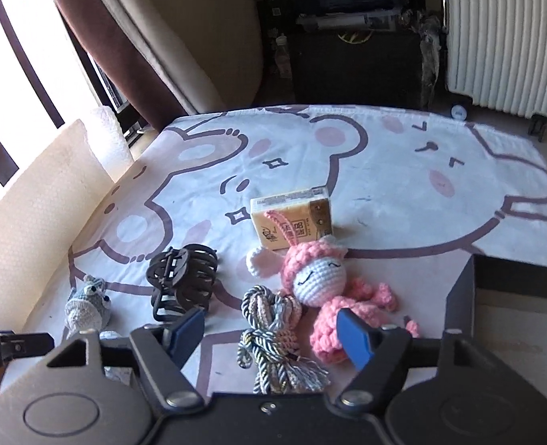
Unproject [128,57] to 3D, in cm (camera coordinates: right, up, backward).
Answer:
(-26.1, 30.5, -43.9)

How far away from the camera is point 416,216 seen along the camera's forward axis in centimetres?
30.1

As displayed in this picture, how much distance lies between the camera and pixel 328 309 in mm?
218

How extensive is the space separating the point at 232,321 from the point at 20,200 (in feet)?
1.220

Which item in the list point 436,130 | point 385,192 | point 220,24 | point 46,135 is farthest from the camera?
point 220,24

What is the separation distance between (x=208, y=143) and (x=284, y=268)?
0.326 meters

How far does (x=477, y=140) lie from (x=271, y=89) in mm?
657

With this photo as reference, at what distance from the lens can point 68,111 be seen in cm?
49.2

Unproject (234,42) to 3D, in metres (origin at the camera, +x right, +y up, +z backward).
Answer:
(-0.102, 0.473, -0.676)

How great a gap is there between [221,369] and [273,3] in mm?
1109

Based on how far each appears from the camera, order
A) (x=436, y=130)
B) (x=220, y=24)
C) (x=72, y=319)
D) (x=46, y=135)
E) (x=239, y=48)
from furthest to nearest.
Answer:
(x=239, y=48) → (x=220, y=24) → (x=46, y=135) → (x=436, y=130) → (x=72, y=319)

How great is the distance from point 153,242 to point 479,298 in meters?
0.369

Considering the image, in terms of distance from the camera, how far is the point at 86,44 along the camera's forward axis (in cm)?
39.4

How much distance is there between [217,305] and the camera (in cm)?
28.0

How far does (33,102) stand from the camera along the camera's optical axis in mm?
403

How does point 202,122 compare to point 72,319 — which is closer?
point 72,319

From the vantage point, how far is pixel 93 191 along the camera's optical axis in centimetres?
47.0

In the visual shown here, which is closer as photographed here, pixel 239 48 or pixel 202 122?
pixel 202 122

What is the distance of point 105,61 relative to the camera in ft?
1.420

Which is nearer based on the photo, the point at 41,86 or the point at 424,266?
the point at 424,266

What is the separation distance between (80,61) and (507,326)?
813 mm

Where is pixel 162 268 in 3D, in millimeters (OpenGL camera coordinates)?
(-107, -43, -270)

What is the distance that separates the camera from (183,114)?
1.954 ft
